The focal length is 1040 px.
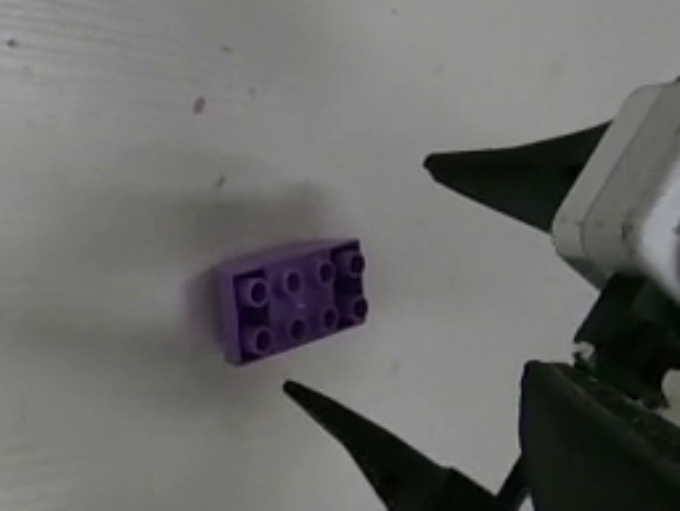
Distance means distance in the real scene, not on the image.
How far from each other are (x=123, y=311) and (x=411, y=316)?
14.6 cm

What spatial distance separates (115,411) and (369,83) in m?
0.16

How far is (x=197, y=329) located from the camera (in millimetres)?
346

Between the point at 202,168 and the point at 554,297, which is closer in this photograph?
the point at 202,168

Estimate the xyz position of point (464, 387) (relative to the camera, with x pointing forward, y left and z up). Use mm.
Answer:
(462, -54, -58)

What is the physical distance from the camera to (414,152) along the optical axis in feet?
1.40

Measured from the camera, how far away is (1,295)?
29.0 cm

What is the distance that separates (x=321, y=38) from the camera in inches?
15.01

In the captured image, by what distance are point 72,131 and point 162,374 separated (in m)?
0.09

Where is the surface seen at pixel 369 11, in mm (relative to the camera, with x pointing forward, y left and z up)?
(400, -10, 93)

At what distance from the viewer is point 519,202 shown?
1.111 feet

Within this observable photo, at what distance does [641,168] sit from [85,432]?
0.632ft

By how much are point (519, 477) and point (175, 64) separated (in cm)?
17.4

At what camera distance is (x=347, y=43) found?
0.39 m

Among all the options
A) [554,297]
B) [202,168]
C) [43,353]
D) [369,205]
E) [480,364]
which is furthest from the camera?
[554,297]

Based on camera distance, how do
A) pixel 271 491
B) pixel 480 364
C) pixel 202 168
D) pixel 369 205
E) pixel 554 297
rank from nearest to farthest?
pixel 202 168 → pixel 271 491 → pixel 369 205 → pixel 480 364 → pixel 554 297

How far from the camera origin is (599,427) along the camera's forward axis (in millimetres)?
120

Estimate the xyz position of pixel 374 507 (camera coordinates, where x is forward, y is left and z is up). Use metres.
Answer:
(0.422, -0.013, -0.102)

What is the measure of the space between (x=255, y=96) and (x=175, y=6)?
44 millimetres

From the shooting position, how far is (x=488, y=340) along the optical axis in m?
0.47

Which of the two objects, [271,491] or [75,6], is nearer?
[75,6]

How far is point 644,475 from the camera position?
0.349ft

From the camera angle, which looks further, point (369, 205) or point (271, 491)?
point (369, 205)
